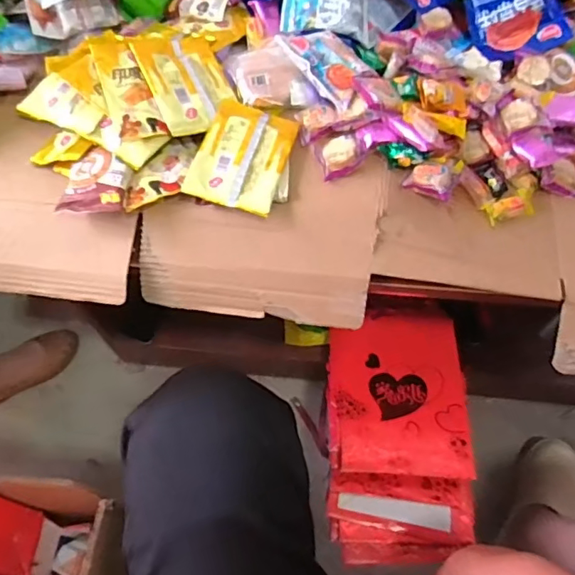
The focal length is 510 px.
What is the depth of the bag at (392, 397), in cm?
80.2
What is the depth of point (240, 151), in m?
0.600
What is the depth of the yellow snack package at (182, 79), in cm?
64.8
